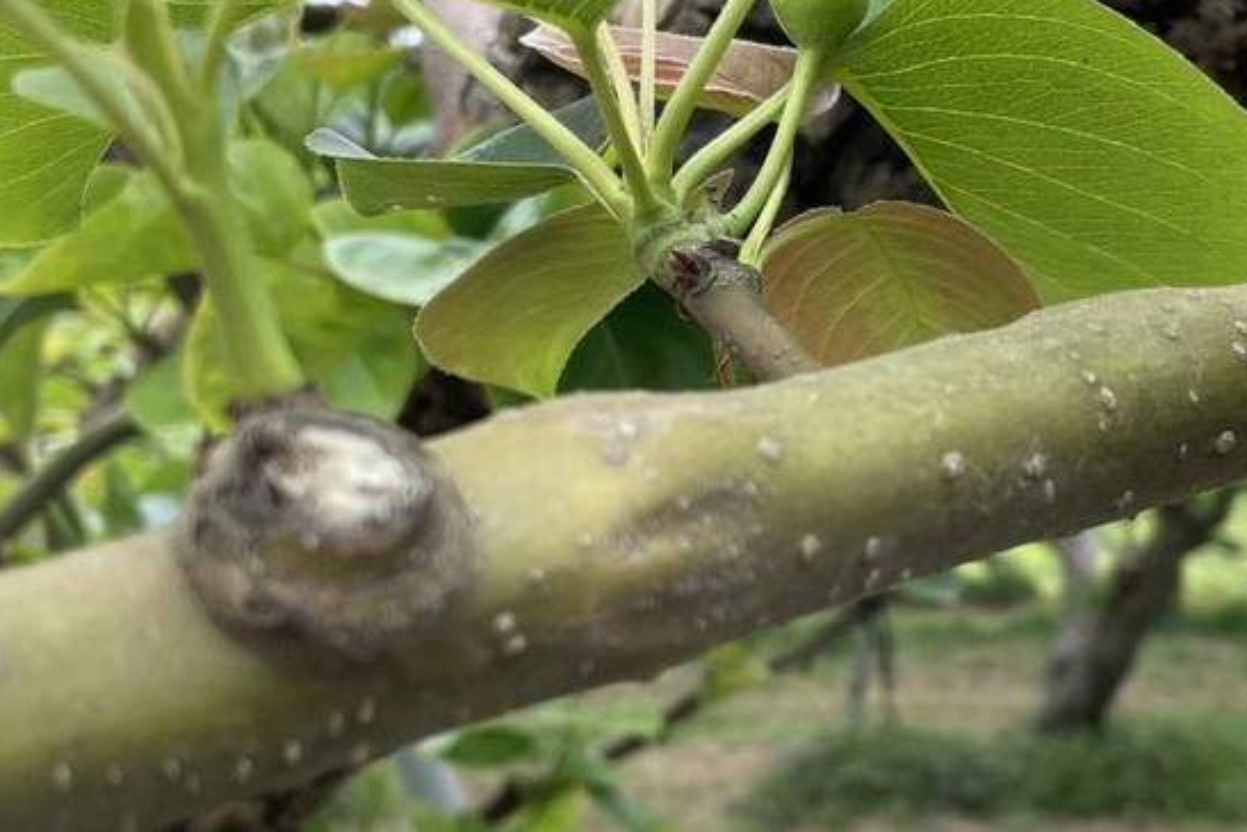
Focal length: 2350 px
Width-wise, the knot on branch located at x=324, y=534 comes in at 2.4 cm.
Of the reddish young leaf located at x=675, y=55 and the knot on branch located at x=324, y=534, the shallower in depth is the knot on branch.
